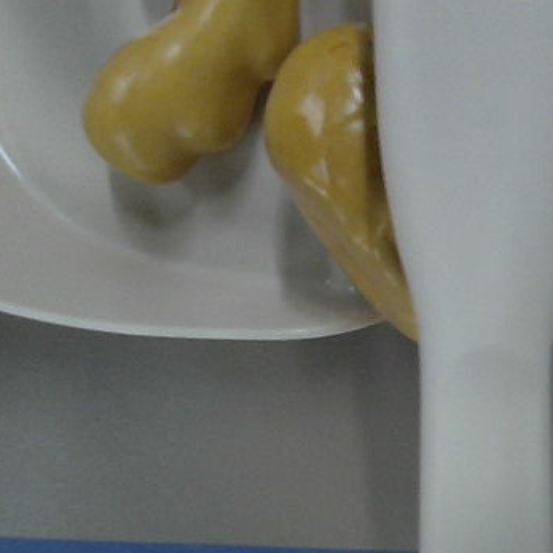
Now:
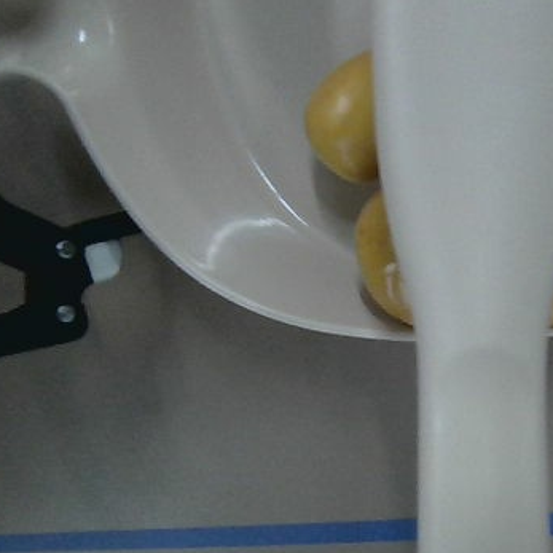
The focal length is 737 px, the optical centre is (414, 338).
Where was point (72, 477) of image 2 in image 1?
out of view
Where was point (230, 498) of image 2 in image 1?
out of view
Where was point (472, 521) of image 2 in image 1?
moved
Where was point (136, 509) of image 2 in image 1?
out of view
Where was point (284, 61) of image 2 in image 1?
[31, 10]
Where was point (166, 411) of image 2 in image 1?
out of view
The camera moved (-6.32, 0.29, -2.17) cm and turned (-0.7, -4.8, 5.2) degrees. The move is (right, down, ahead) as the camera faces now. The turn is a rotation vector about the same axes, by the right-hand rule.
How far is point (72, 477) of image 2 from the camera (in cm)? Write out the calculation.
In image 1: out of view, so can't triangulate
Estimated depth ≈ 33.4 cm
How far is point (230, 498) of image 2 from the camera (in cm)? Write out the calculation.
In image 1: out of view, so can't triangulate
Estimated depth ≈ 31.7 cm
